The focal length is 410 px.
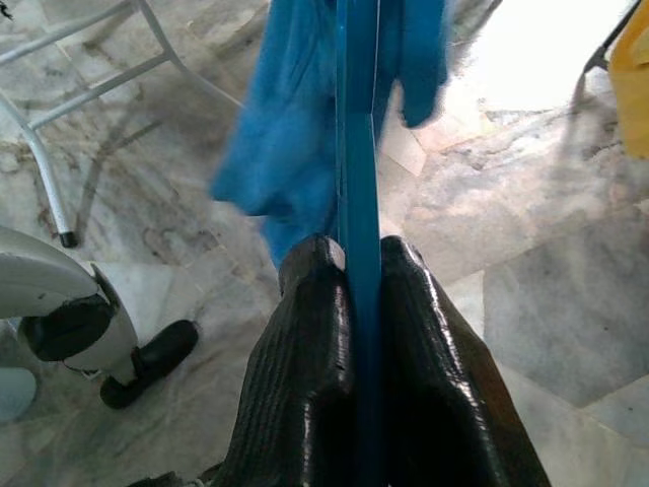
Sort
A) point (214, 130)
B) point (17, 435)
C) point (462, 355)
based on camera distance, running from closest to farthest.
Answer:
point (462, 355) < point (17, 435) < point (214, 130)

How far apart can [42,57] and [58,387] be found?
83.6 cm

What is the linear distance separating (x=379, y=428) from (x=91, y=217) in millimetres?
948

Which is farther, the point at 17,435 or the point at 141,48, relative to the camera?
the point at 141,48

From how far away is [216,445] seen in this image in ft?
2.27

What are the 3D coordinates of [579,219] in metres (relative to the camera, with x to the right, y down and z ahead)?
(0.554, -0.044, 0.884)

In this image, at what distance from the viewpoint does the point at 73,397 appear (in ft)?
2.38

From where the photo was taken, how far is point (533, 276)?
82.8cm

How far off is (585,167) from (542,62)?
34.4 centimetres

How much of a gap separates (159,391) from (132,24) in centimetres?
95.9

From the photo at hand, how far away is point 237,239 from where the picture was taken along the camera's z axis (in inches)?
33.39

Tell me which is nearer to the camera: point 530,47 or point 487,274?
point 487,274

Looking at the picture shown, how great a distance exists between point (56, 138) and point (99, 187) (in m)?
0.18

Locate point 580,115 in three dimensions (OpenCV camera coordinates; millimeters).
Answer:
(637, -310, 1013)

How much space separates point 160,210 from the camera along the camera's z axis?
875 mm

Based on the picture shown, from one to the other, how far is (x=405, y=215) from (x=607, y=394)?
1.621 feet

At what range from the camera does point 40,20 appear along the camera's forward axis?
1130 millimetres

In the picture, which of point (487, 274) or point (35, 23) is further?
point (35, 23)

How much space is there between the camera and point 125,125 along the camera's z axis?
3.170ft

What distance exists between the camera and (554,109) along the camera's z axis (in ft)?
3.35

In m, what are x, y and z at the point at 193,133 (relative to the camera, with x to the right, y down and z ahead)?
(-0.305, -0.249, 0.958)

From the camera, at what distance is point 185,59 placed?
105.7cm

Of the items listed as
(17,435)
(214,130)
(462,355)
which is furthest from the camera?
(214,130)
